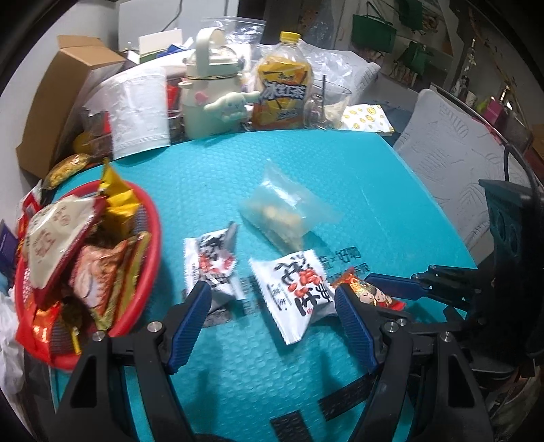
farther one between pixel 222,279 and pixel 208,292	pixel 222,279
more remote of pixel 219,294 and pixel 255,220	pixel 255,220
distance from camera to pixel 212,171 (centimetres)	24.6
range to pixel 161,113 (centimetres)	23.0
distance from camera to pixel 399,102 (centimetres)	150.3
